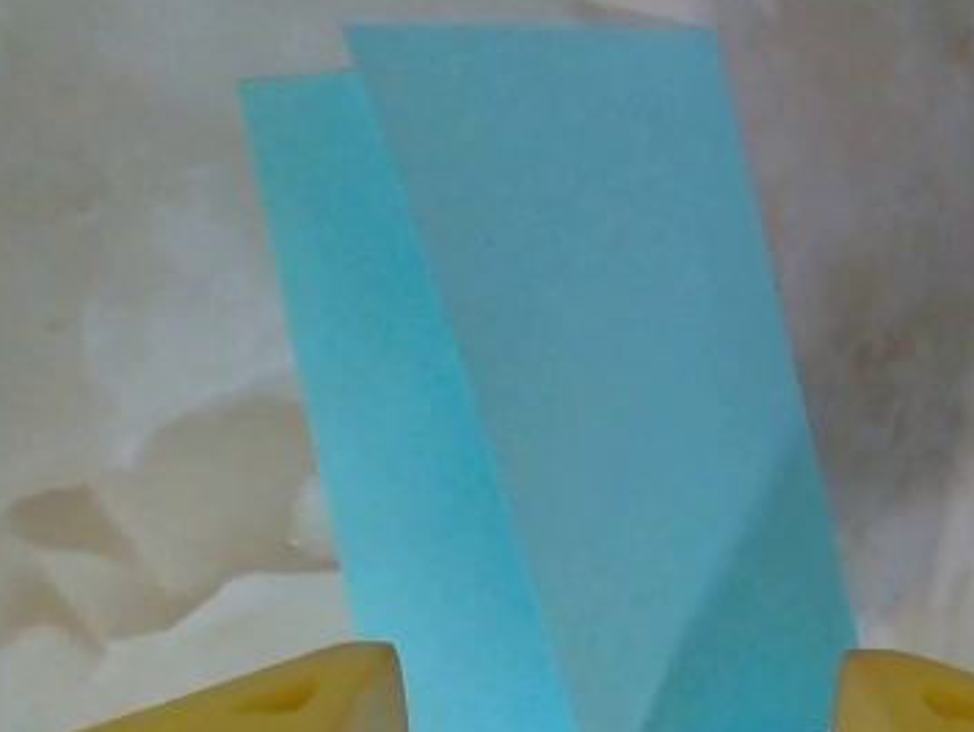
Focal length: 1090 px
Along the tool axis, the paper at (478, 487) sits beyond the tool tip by 45 millimeters.
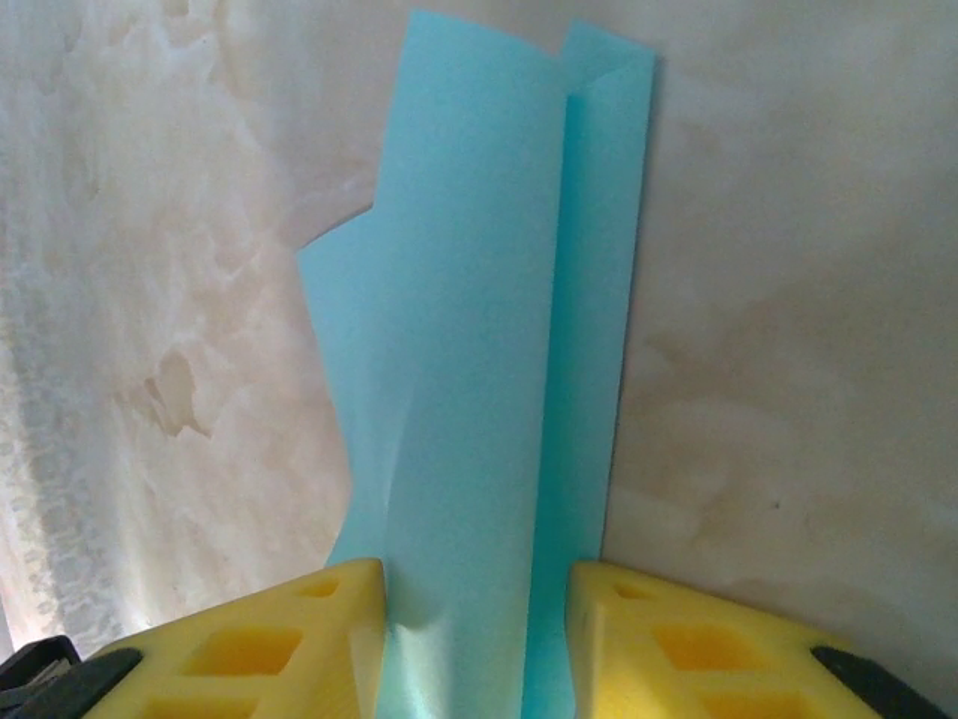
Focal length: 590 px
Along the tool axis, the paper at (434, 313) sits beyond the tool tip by 22 millimeters.
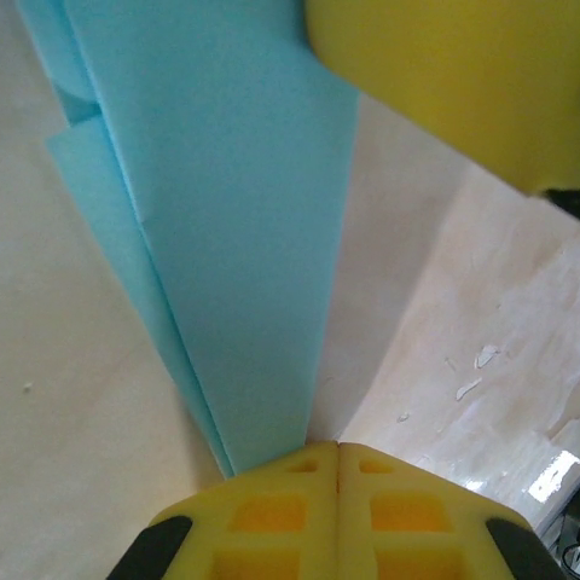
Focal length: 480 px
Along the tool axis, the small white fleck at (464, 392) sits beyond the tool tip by 33 millimeters.
